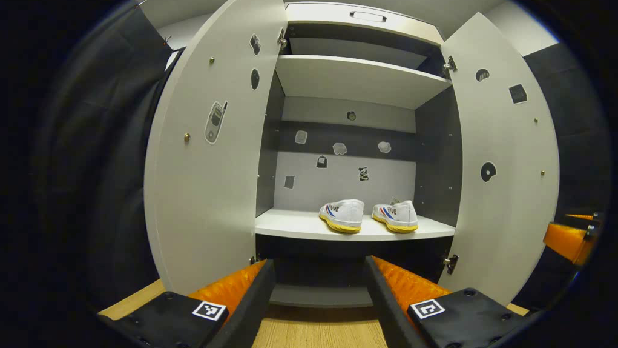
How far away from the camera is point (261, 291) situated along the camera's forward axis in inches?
4.19

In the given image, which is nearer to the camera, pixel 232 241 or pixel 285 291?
pixel 232 241

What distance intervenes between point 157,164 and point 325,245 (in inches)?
25.33

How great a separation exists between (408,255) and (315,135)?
23.81 inches

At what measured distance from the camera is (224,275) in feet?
0.76

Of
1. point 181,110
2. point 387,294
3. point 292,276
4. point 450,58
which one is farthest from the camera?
point 292,276

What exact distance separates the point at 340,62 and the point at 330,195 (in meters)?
0.48

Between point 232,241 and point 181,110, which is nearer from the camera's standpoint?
point 181,110

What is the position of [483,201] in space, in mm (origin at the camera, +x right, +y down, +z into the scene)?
(373, 69, 287)

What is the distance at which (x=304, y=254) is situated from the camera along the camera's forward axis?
663 millimetres

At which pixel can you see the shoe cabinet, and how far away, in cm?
(354, 79), 49.4 cm

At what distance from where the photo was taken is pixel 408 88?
48.7 cm

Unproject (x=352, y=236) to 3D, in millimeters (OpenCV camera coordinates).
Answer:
(89, 147, 372)

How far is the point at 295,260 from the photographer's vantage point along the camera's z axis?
2.142 feet

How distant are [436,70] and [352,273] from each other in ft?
2.70

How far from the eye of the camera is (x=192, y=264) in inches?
6.22

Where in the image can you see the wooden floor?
(319, 341)

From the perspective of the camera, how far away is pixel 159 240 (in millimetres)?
115

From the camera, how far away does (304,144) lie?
653mm
